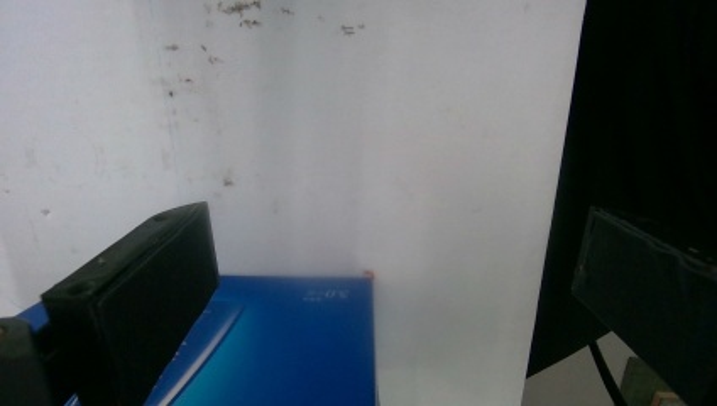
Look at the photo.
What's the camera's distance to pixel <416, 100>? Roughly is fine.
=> Approximately 269 millimetres.
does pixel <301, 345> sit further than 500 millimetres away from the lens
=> Nope.
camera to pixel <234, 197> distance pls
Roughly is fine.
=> Approximately 292 millimetres.
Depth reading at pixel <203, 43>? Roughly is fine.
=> Approximately 259 millimetres.
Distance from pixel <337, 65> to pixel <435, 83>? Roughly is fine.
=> Approximately 72 millimetres.
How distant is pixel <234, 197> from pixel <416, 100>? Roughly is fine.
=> Approximately 160 millimetres.
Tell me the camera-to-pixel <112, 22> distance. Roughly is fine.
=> Approximately 257 millimetres.
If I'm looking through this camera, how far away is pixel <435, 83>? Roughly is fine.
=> Approximately 265 millimetres.
